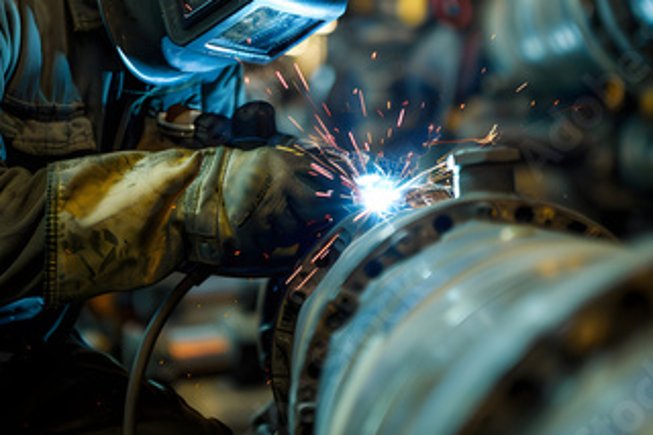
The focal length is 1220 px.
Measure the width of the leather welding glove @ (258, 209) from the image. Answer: Around 14.3 cm
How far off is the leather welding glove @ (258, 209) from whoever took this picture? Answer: Around 133.6 cm
